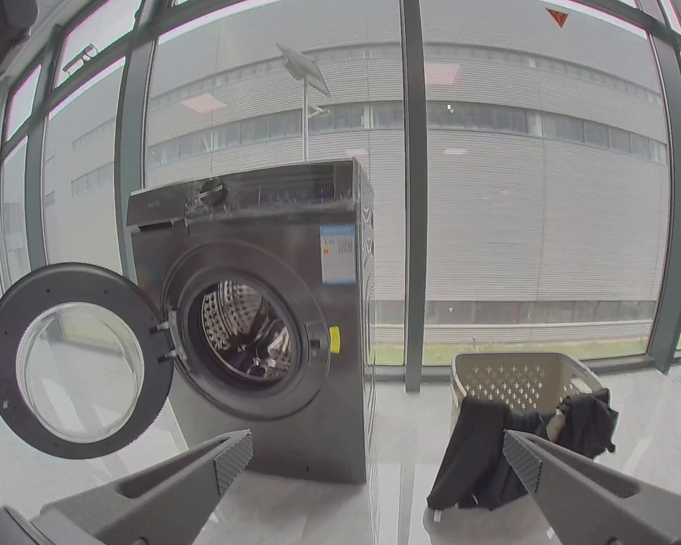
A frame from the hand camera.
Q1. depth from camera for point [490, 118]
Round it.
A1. about 0.98 meters

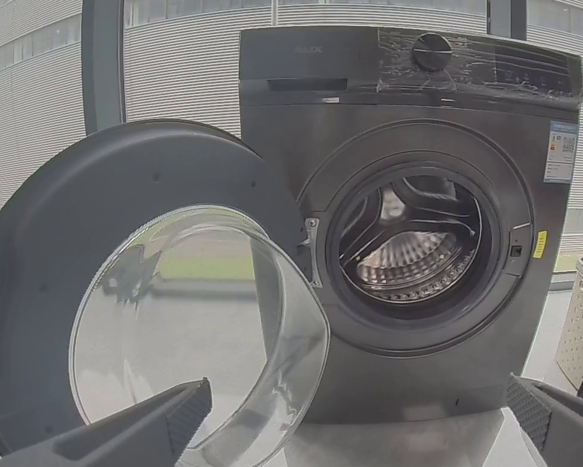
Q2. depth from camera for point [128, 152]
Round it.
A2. about 0.25 meters

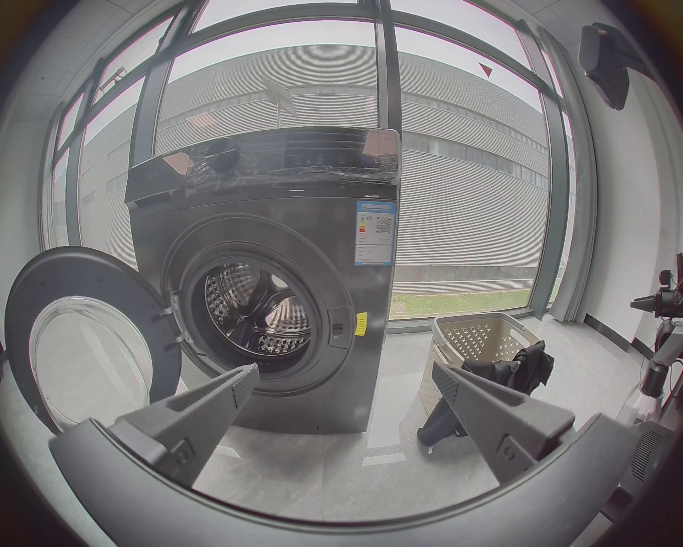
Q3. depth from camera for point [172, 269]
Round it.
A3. about 0.32 meters

